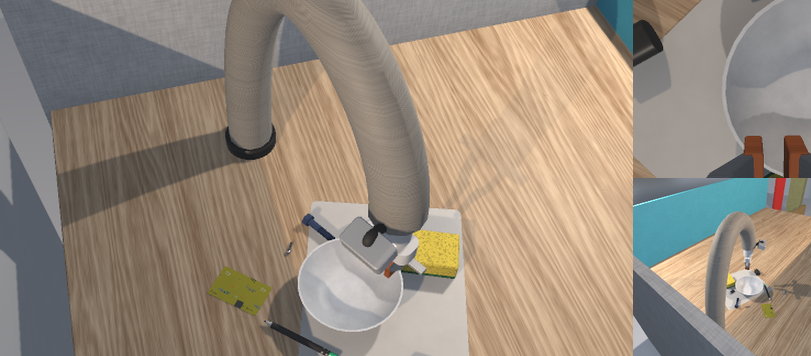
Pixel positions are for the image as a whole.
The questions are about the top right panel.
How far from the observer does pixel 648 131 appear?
0.29 meters

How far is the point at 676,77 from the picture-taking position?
27.4 cm

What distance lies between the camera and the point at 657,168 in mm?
293

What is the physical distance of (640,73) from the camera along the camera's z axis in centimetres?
27.6

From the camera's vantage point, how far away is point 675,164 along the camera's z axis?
291 mm

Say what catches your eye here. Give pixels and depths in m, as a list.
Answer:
- plug (633,45): 0.244 m

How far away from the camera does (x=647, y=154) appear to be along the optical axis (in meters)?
0.29

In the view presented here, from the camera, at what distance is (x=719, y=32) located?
0.26 metres

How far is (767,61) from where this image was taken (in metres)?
0.26
